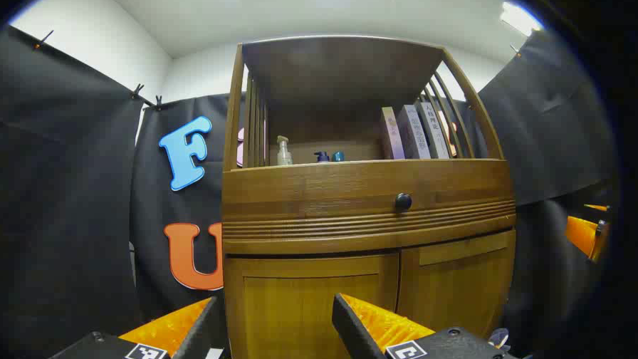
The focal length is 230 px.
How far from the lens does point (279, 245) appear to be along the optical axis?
30.2 centimetres

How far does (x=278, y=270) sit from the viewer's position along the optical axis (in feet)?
0.966

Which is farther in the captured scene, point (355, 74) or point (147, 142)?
point (147, 142)

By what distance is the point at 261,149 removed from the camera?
0.618m

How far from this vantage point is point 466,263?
31.7 cm

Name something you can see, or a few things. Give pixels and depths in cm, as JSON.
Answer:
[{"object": "wooden shoe cabinet", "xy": [367, 224], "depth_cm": 32.0}, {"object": "black knob", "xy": [403, 202], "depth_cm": 31.9}]

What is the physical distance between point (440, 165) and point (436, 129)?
322mm

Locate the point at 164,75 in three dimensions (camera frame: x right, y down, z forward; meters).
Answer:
(-1.243, -1.057, 1.425)

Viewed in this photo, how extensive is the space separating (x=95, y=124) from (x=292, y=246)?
88.1cm

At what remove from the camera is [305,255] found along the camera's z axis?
0.305 metres

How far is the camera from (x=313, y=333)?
0.276m

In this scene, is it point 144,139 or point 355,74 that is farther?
point 144,139

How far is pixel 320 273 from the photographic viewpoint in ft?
0.979

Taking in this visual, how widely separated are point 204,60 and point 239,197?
1.855 meters

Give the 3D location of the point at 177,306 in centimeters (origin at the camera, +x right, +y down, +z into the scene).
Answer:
(-51.3, 54.2, 60.5)

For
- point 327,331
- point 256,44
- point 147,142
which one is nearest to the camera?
point 327,331

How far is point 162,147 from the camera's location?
78.9 cm

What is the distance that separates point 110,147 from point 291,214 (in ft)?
2.659
